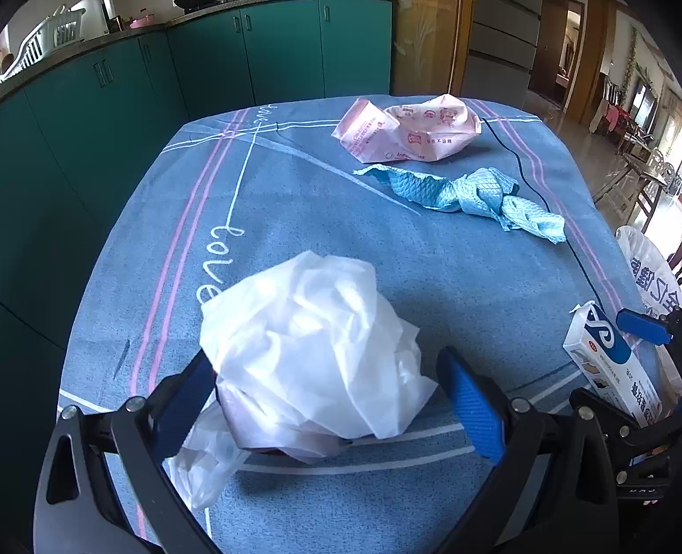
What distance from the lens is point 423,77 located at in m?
1.044

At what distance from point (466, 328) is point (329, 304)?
0.304ft

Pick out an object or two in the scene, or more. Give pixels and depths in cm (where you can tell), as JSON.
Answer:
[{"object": "box", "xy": [610, 369]}, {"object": "pink wrapper", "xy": [408, 128], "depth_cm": 19.2}, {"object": "crumpled white plastic wad", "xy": [312, 351], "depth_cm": 8.0}, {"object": "blue tablecloth", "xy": [294, 202], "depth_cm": 19.6}, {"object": "twisted blue cloth wipe", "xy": [465, 198], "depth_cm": 17.0}]

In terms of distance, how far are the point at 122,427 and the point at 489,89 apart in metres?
2.068

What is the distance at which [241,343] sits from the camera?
82 mm

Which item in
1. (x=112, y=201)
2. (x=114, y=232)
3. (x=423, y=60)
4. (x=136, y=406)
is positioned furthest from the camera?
(x=423, y=60)

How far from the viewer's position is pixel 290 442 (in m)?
0.076

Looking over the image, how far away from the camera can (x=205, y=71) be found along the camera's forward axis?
40.72 inches

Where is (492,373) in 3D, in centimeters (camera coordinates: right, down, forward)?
(8.2, 5.2, 12.2)

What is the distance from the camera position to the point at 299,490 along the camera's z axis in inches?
3.64

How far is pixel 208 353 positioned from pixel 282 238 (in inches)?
4.04

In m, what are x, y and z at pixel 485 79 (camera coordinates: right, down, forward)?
(0.960, -1.263, 1.207)

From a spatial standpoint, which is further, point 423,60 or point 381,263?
point 423,60

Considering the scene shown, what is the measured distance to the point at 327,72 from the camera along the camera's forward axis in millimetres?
1250

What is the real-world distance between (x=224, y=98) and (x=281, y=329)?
169.8 centimetres

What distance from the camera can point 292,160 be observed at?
0.755 feet

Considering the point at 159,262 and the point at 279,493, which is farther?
the point at 159,262

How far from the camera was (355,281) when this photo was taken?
0.301ft
